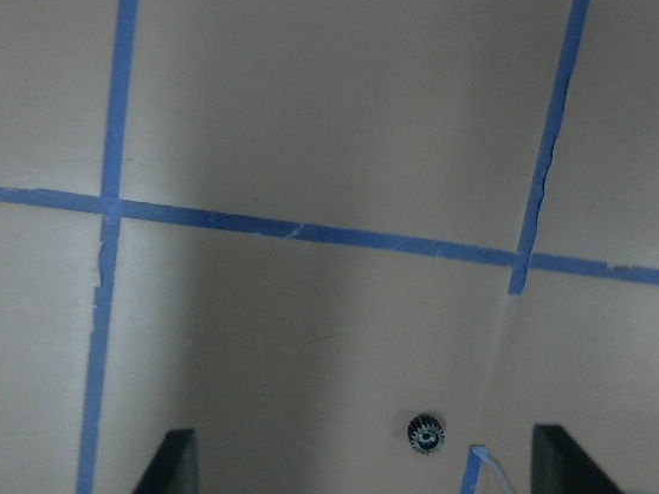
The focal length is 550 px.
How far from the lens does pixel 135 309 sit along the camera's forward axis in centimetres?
31.7

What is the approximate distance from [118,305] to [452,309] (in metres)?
0.198

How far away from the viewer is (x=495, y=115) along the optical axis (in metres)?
0.315

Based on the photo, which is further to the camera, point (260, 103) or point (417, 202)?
point (417, 202)

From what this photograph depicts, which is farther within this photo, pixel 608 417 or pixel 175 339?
pixel 608 417

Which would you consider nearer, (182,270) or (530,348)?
(182,270)

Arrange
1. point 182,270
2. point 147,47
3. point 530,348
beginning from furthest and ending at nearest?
point 530,348 > point 182,270 > point 147,47

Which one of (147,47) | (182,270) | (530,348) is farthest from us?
(530,348)

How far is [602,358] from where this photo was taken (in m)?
0.354

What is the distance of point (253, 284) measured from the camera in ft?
1.053

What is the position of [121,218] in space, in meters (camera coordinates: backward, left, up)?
(-0.305, 0.117, 0.016)

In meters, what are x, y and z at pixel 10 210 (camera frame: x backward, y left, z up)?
(-0.298, 0.176, 0.020)

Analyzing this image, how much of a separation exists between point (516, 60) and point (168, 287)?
0.776ft

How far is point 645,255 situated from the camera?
1.125 feet

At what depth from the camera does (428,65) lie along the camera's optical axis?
0.306 metres

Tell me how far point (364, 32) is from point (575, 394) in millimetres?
260

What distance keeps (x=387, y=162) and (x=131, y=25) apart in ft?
0.512

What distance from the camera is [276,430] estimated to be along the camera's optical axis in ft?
1.119

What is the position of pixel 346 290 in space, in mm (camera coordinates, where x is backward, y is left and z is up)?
(-327, -10, -26)

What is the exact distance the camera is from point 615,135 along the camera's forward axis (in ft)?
1.067

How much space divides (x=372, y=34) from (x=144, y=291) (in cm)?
19.3

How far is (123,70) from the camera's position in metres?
0.290

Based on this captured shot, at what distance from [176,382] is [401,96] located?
0.213m
